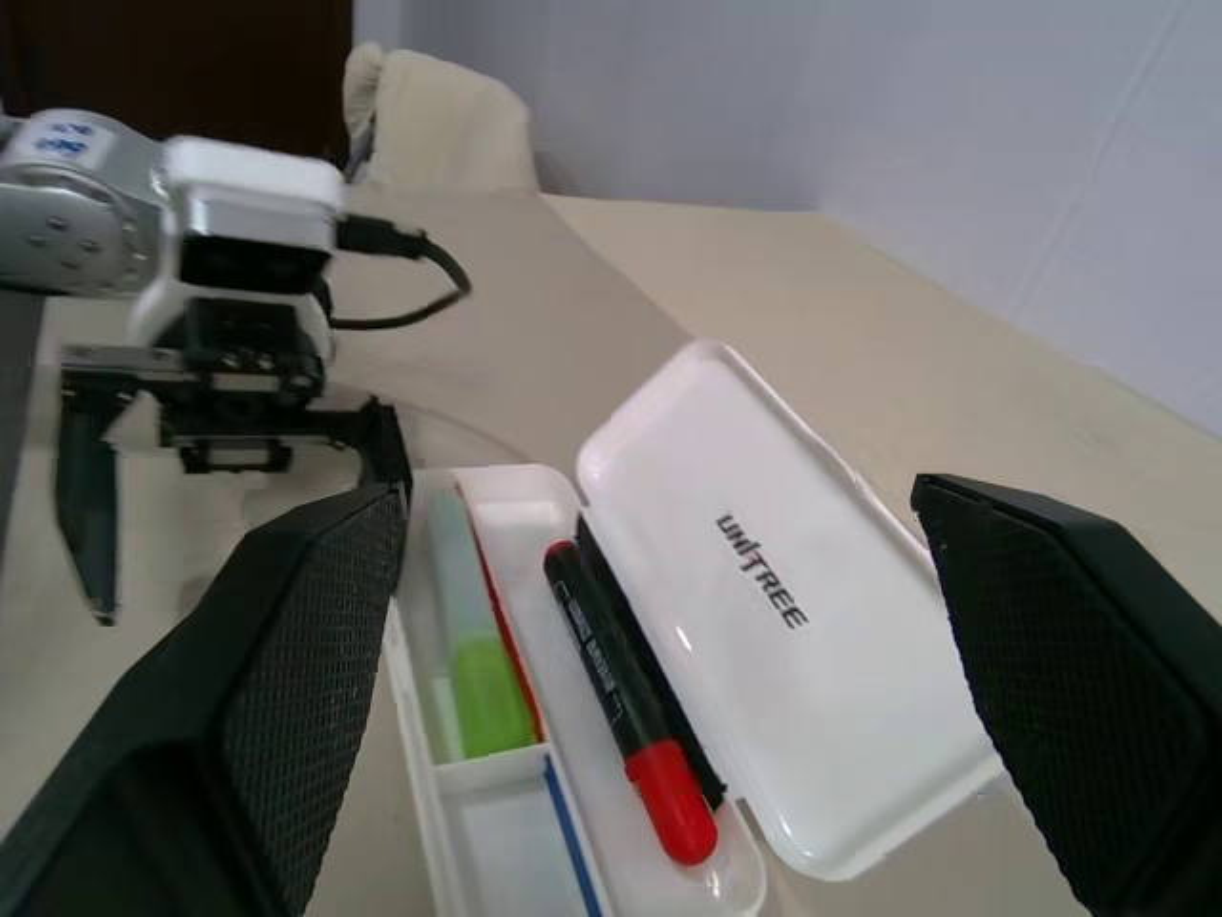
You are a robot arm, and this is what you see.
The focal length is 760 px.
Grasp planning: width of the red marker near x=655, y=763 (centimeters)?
Around 1.8 cm.

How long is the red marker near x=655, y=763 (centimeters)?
Around 12.7 cm.

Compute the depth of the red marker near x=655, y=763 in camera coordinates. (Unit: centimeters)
Around 23.7 cm.

